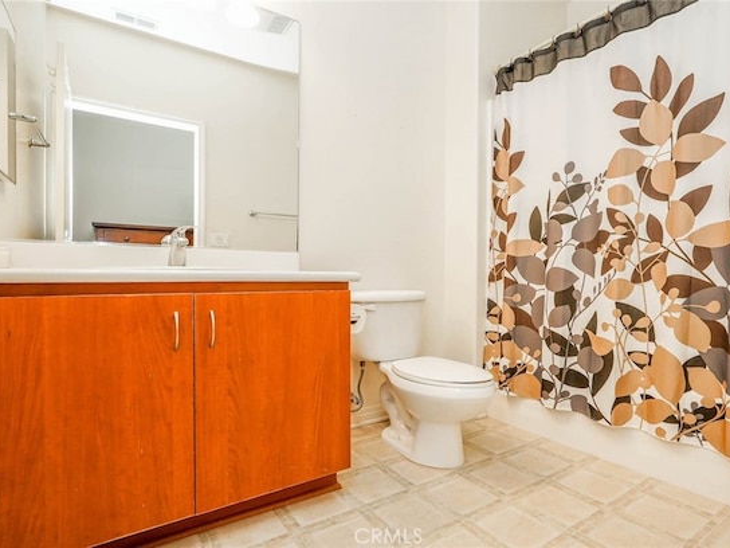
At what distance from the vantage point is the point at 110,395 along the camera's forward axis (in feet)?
3.39

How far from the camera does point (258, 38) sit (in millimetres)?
1801

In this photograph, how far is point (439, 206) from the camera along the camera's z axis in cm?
231

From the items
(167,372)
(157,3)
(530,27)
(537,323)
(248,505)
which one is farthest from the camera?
(530,27)

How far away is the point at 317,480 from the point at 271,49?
176 centimetres

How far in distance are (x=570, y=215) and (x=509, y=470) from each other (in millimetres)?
1093

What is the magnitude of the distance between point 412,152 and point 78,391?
179 centimetres

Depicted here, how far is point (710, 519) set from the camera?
128 centimetres

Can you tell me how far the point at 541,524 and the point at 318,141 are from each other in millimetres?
1726

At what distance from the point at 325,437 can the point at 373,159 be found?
134cm

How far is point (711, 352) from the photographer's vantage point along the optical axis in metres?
1.33

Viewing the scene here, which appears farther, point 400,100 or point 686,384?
point 400,100

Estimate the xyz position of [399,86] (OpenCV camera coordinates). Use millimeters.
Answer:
(181, -980, 2159)

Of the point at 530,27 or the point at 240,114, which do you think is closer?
the point at 240,114

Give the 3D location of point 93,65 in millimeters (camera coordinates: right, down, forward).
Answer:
(-975, -750, 1520)

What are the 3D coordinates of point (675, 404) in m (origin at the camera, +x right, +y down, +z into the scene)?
(1.10, 0.46, 1.42)

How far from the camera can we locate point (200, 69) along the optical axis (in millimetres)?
1705

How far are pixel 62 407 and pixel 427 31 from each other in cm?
230

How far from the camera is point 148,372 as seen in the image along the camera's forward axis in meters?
1.08

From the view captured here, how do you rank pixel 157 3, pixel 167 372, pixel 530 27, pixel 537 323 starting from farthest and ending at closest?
pixel 530 27, pixel 537 323, pixel 157 3, pixel 167 372

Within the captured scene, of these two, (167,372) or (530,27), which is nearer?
(167,372)

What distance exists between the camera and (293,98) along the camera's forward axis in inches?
73.5

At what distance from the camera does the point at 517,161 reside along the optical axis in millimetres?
2011
